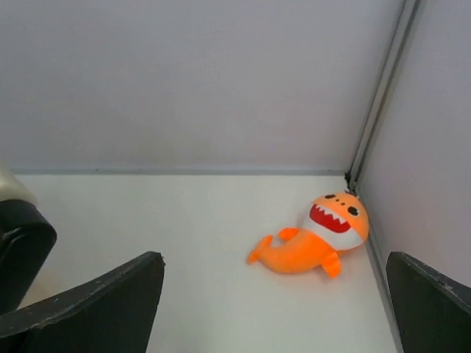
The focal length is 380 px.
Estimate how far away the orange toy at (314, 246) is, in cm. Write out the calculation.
Real size ≈ 18.4 cm
Endpoints: (279, 272), (364, 210)
Size in the image = sqrt((364 - 279)^2 + (272 - 210)^2) = 105 px
Depth = focal length * real size / size in the image = 380 * 18.4 / 105 = 66.6 cm
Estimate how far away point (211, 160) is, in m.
0.821
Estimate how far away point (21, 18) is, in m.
0.572
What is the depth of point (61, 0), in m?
0.561
